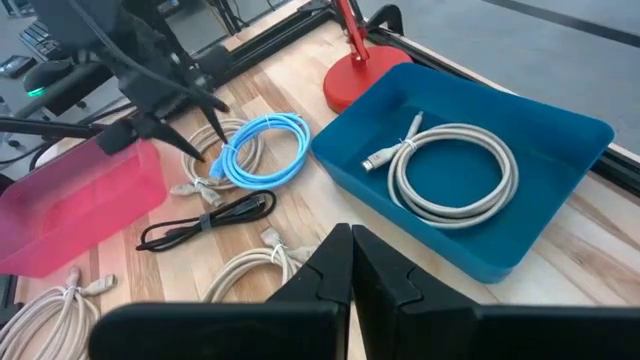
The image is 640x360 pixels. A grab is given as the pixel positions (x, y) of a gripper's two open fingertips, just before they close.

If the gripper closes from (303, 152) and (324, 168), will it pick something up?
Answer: No

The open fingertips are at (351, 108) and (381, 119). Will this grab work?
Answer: Yes

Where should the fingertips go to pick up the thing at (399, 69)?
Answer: [[354, 213], [378, 185]]

